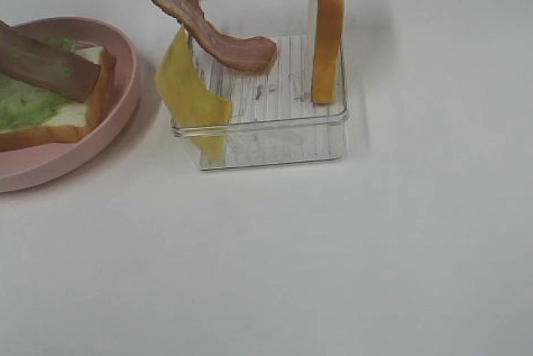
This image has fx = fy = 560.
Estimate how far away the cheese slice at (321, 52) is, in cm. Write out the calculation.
True size ≈ 2.4 cm
Edge pixels: (309, 52), (339, 52)
Apparent size = 339 - 309 = 30 px
Distance = focal length · true size / apparent size = 560 · 2.4 / 30 = 44.8 cm
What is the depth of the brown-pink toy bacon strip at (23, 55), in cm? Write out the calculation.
True size ≈ 3.4 cm
Edge pixels: (12, 76), (33, 39)
Apparent size = √((33 - 12)² + (76 - 39)²) = 43 px
Distance = focal length · true size / apparent size = 560 · 3.4 / 43 = 44.3 cm
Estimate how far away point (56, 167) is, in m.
0.441
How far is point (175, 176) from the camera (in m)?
0.448
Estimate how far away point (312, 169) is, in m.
0.441
